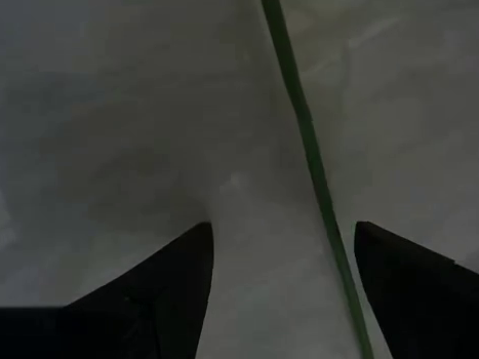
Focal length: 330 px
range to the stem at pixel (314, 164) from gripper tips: 1 inch
